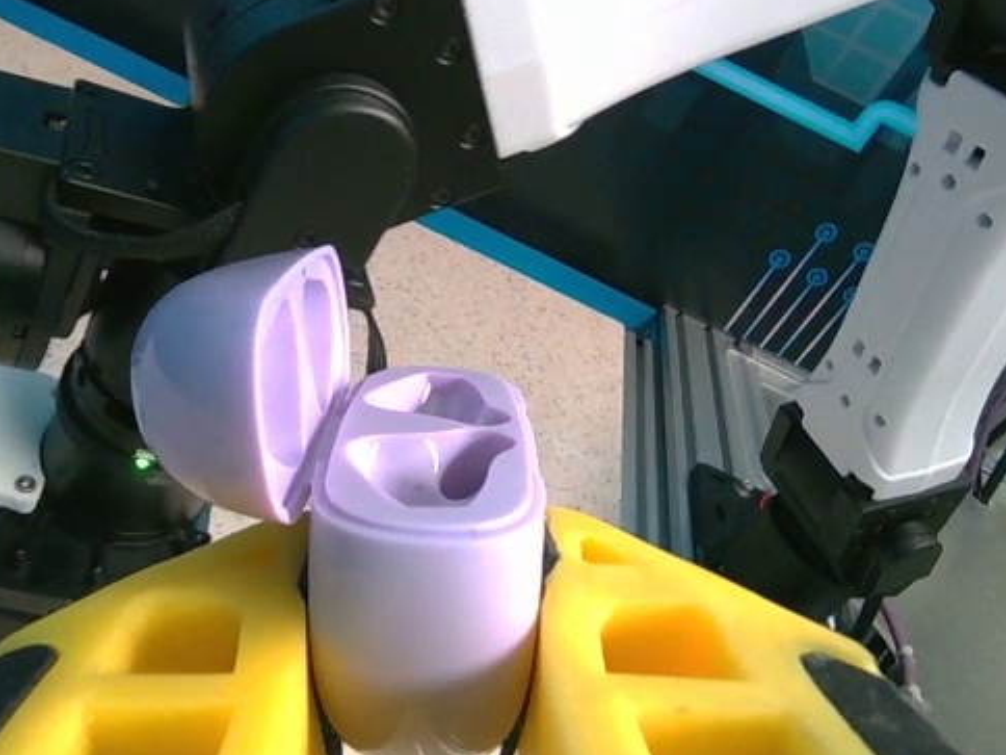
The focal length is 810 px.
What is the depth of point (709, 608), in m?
0.07
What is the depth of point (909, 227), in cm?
31.5
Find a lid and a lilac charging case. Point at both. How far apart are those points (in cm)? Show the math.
Lid: at (240, 354), depth: about 6.8 cm
Lilac charging case: at (410, 462), depth: about 7.6 cm
Offset in the image plane: about 1.8 cm
Depth offset = 7.6 - 6.8 = 0.8 cm
Distance = sqrt(offset in the image plane^2 + depth offset^2) = sqrt(1.8^2 + 0.8^2) = 2.0 cm
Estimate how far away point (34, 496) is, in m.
0.24
